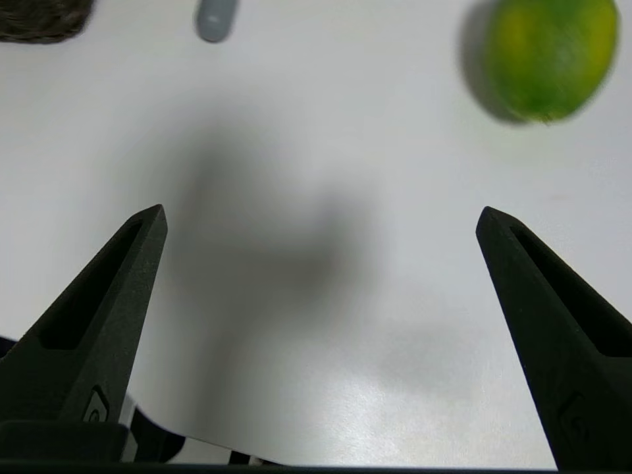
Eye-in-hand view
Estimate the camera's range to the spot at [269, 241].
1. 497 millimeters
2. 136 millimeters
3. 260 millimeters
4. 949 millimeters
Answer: 3
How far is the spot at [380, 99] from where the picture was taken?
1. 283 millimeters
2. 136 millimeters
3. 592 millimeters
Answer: 1
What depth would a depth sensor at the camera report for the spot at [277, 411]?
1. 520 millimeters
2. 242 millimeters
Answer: 2
